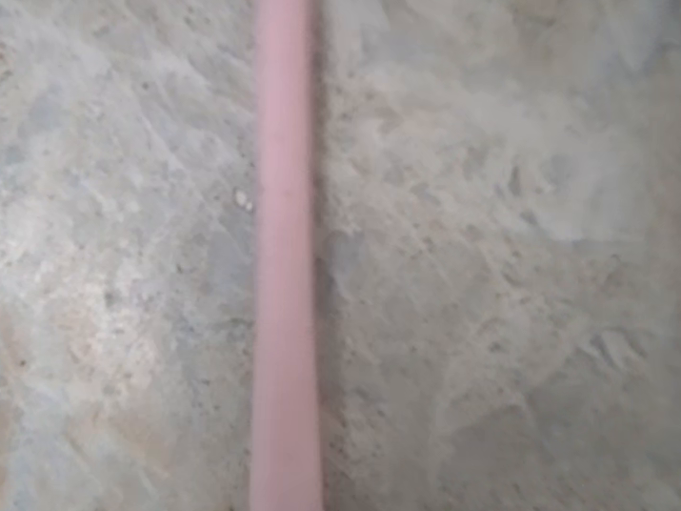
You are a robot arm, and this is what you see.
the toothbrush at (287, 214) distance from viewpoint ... 8.5 centimeters
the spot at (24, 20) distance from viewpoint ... 8.0 centimeters
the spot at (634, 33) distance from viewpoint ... 8.2 centimeters
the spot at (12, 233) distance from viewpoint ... 8.7 centimeters
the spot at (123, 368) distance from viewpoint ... 9.2 centimeters
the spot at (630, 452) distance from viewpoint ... 9.6 centimeters
